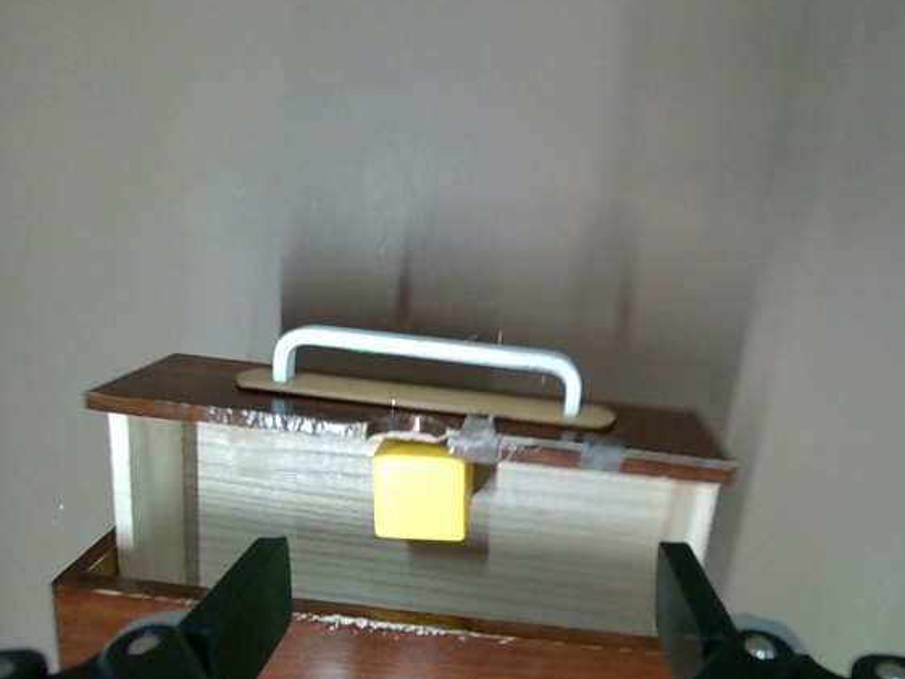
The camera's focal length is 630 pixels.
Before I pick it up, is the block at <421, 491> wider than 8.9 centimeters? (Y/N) N
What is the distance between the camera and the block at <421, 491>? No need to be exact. I'd estimate 34 centimeters.
